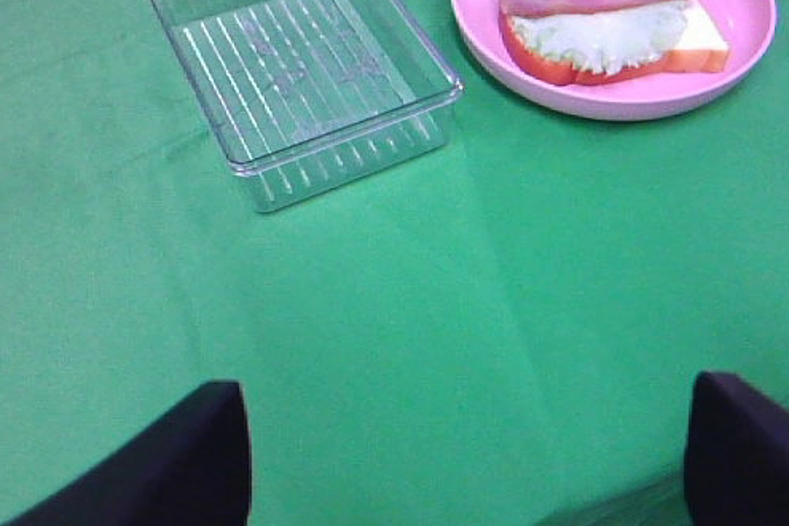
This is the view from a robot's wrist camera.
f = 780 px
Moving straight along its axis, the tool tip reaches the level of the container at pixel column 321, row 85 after 398 mm.
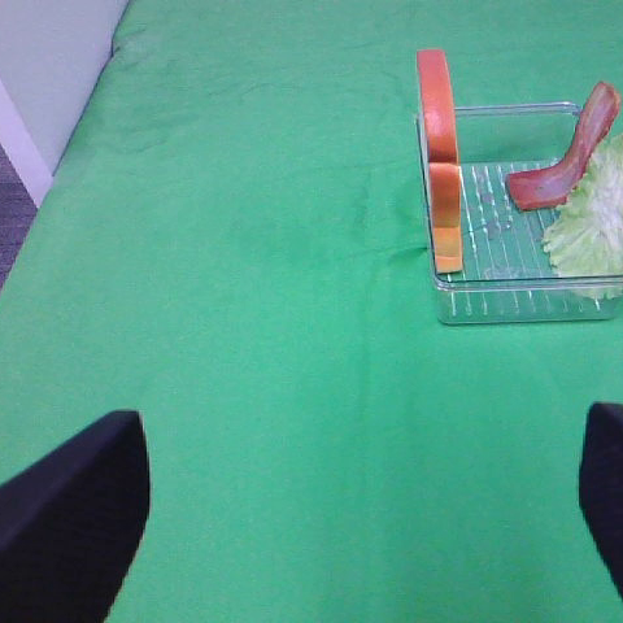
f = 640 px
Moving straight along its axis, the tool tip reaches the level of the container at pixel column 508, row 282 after 276 mm.
